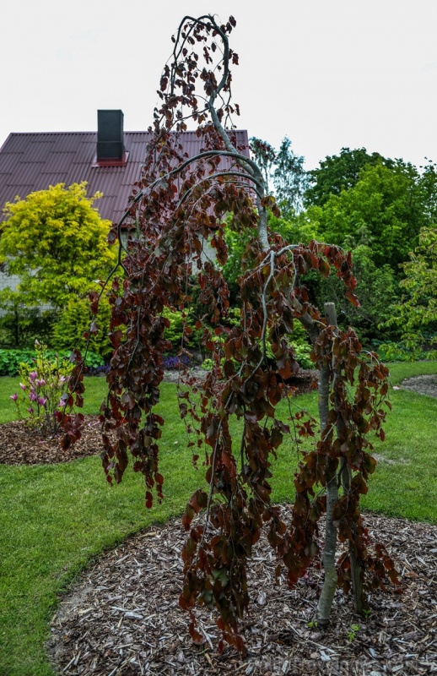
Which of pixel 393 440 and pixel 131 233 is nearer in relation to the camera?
pixel 131 233

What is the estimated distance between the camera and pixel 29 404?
4.90 m

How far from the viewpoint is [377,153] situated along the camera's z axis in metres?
20.4

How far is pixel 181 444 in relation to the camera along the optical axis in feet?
16.0

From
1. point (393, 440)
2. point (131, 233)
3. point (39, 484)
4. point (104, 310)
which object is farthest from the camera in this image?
point (104, 310)

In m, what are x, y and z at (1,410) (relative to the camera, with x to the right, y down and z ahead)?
(-2.75, 0.91, 6.13)

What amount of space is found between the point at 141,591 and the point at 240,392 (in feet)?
4.96

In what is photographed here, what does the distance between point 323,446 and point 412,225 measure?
13.7 meters

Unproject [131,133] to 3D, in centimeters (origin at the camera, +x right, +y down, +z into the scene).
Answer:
(-270, -633, 1499)

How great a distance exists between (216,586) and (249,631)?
0.81 m

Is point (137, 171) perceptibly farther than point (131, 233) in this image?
Yes

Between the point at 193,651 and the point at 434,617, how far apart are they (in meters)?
1.00

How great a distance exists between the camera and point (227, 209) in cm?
230

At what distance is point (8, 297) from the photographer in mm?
9469

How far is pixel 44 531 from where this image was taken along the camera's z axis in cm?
317

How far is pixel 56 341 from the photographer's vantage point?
9.12 metres

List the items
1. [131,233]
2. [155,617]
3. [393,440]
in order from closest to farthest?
[155,617], [131,233], [393,440]

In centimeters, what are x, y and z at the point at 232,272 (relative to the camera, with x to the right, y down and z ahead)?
(28, -133, 982)

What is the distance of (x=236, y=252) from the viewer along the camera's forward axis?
9.55m

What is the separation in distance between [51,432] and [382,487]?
127 inches

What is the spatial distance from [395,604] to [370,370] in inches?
43.7

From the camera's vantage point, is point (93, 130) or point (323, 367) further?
point (93, 130)

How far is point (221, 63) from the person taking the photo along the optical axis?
2869 mm
